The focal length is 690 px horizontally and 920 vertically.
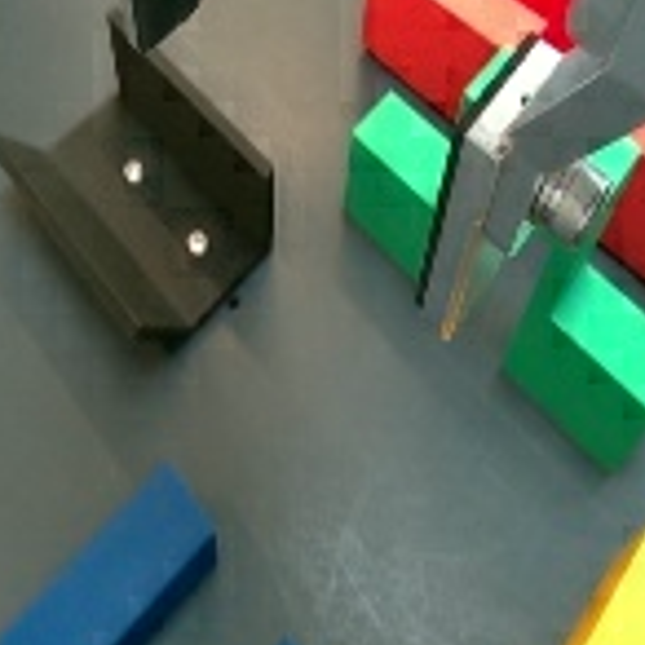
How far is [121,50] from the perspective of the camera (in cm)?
35.5

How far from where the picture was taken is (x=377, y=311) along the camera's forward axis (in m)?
0.347

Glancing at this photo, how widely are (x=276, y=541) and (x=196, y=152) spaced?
0.497 ft

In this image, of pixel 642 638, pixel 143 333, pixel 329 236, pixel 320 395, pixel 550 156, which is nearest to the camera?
pixel 550 156

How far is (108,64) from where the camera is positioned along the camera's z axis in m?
0.402

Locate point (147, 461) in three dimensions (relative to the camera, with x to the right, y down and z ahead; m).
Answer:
(-0.078, 0.047, 0.306)

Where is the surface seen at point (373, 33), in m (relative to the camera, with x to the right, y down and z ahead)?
(0.030, -0.129, 0.406)

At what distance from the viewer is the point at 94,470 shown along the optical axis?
30.2 cm

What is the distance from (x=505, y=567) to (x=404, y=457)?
5.4 centimetres

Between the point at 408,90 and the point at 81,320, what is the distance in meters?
0.213

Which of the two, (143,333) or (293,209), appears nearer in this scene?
(143,333)

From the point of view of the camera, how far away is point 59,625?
24.7 cm

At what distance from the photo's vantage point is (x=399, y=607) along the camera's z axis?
0.291 metres

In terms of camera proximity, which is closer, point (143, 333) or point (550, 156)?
point (550, 156)

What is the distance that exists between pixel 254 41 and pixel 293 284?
138 mm

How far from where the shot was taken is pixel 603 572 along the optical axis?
305 millimetres

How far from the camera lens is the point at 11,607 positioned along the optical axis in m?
0.276

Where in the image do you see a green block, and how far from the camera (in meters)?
(413,178), 0.324 meters

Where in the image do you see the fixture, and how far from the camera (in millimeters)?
[147,201], 356 millimeters
